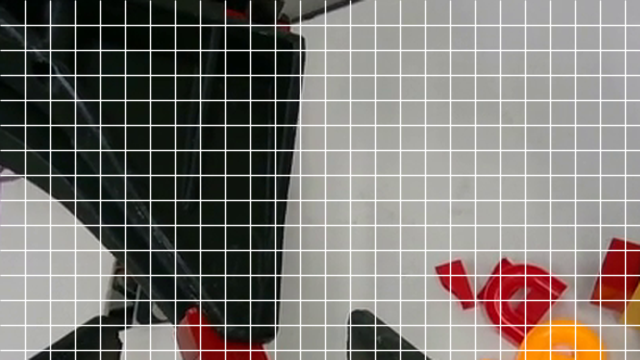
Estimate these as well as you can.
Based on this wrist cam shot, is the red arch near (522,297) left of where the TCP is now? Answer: No
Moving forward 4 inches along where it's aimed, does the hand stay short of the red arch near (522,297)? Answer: Yes
